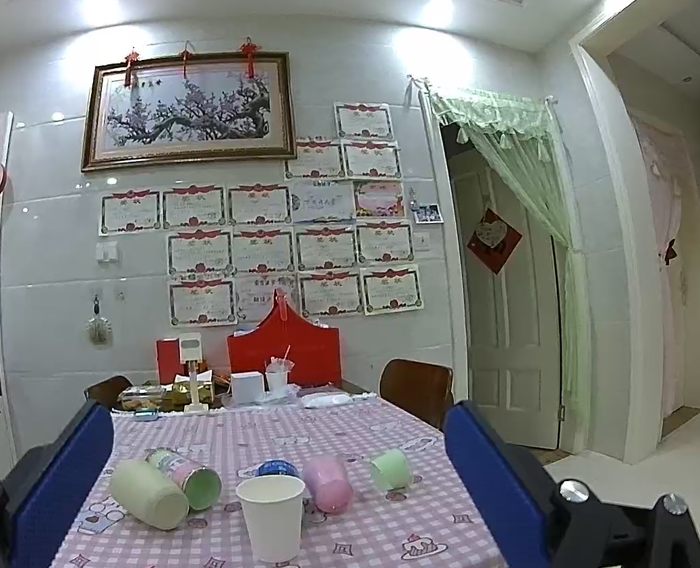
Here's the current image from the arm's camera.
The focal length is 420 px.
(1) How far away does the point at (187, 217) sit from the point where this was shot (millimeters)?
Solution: 1641mm
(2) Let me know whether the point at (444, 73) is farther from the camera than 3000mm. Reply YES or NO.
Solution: NO
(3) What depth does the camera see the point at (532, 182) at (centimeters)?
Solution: 211.2cm
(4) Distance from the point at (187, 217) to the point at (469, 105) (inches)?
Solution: 61.1in
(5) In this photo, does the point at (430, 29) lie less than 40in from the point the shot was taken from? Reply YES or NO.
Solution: NO
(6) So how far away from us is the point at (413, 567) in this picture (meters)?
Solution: 0.358m
